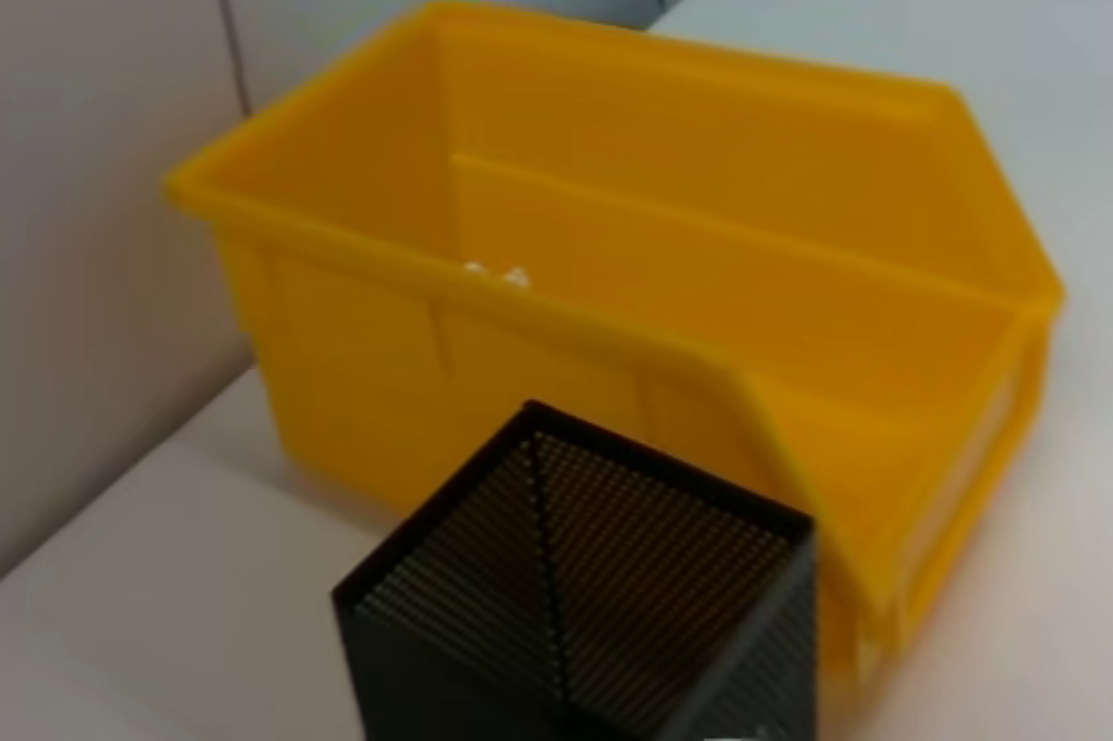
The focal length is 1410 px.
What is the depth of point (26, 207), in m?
0.444
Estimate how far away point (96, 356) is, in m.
0.482
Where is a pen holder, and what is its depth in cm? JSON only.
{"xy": [591, 602], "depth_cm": 34.6}
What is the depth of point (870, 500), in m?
0.435
